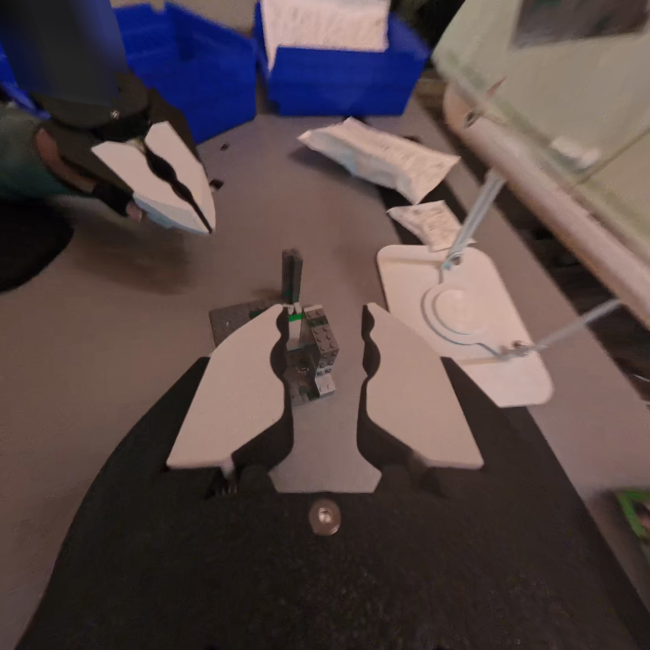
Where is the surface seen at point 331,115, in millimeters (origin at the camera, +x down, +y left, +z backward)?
(-419, -13, -546)

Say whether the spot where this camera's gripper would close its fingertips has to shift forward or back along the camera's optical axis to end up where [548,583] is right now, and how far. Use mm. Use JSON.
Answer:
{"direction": "back", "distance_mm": 100}

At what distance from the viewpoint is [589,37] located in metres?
0.166

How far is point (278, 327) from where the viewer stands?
110mm

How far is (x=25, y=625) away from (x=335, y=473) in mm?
219

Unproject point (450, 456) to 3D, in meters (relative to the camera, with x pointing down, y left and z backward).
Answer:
(0.031, -0.029, -0.063)

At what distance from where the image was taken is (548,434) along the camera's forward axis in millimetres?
278

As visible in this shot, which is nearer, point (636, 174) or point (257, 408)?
point (257, 408)

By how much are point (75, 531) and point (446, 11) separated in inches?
171.34

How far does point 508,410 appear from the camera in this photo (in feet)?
0.940

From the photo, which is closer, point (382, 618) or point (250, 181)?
point (382, 618)

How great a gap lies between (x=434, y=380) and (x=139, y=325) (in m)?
0.302

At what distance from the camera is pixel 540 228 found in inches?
63.46

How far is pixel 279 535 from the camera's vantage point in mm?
47

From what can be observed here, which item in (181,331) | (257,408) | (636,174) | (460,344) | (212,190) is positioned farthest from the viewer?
(212,190)

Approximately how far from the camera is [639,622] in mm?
212

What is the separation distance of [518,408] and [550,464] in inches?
2.14

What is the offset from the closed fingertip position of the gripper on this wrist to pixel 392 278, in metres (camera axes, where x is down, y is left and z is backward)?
(-0.052, -0.087, -0.207)

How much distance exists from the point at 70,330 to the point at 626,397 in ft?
1.976

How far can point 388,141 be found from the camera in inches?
19.08

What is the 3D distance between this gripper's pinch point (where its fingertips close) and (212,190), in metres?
0.354

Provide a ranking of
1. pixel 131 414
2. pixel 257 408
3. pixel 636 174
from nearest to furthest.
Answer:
1. pixel 257 408
2. pixel 636 174
3. pixel 131 414

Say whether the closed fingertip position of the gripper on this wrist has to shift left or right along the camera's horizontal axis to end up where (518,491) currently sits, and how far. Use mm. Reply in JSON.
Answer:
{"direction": "right", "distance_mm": 40}

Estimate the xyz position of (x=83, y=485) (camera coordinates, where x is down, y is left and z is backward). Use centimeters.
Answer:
(12.5, 18.8, -21.3)

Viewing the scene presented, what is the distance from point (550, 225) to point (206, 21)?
604 mm

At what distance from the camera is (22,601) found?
179 mm
